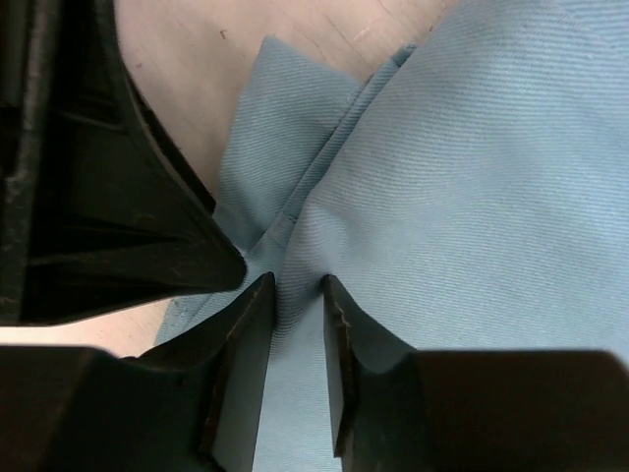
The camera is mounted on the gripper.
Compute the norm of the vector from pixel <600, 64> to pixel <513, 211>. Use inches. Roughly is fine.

2 inches

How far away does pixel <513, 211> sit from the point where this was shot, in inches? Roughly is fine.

5 inches

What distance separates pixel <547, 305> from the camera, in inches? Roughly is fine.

6 inches

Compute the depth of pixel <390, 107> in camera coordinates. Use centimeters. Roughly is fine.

12 centimeters

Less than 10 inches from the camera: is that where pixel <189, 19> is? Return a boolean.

True

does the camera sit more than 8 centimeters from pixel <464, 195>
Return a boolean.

True

